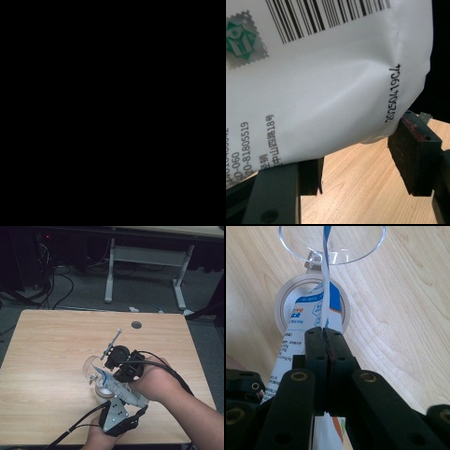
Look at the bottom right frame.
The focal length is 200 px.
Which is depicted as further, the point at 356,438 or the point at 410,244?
the point at 410,244

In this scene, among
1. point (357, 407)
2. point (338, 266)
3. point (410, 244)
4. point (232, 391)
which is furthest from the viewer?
point (410, 244)

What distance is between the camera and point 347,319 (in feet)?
0.717

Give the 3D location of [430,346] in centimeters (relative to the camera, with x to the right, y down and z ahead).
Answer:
(14.5, 1.3, 35.0)

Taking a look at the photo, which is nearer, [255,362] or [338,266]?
[255,362]

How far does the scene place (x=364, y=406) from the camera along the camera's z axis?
65 mm

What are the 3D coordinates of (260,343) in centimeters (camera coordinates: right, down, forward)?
(-11.1, 0.9, 27.9)

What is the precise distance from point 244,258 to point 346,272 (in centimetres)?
15.0

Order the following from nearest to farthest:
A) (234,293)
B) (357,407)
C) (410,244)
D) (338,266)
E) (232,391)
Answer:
(357,407), (232,391), (234,293), (338,266), (410,244)

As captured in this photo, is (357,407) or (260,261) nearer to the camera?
(357,407)

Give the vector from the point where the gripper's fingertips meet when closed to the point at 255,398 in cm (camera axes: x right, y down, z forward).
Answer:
(-4.9, 3.7, 2.5)

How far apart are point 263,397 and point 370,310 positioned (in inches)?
8.81

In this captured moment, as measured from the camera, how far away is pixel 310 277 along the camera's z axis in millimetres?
202

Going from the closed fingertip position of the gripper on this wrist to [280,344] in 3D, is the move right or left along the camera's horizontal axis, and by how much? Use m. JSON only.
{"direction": "left", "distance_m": 0.074}

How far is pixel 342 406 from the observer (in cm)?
8.5

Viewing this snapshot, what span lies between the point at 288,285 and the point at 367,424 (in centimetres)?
16.6

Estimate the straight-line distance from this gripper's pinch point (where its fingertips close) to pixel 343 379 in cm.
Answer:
3.4

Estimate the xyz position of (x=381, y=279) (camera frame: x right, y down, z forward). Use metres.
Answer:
(0.065, -0.090, 0.325)

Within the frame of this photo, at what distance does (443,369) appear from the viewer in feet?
1.168

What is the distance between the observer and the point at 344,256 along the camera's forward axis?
31.0 centimetres

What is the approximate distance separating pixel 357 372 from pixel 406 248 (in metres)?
0.314

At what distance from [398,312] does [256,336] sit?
8.63 inches

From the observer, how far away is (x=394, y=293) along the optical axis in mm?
331

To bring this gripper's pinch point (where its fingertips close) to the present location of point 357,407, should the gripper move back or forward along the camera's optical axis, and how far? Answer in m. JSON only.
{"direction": "back", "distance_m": 0.041}

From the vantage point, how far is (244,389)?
13.1 cm

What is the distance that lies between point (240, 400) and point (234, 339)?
16.6cm

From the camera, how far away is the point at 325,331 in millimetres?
122
